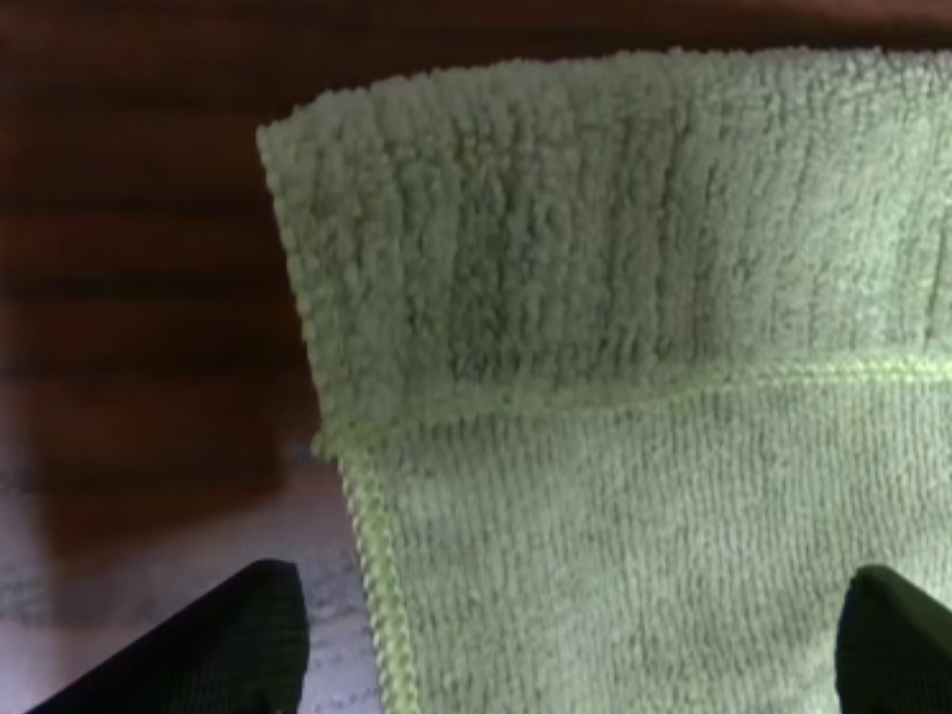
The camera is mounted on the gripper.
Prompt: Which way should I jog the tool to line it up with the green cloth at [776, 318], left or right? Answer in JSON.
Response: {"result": "right"}

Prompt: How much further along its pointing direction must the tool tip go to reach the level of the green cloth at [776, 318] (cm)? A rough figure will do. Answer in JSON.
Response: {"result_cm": 4}

